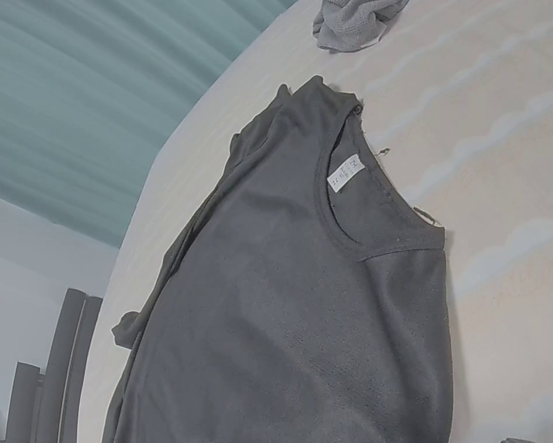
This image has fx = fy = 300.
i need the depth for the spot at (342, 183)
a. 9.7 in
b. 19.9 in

a

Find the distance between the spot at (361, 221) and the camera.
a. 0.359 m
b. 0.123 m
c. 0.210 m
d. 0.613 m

c

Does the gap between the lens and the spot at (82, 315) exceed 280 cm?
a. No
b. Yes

a

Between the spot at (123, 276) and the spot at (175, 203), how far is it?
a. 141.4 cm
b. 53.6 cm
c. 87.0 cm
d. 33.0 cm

d

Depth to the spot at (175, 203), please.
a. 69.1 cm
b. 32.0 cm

a

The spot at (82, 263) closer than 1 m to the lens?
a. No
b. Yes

a

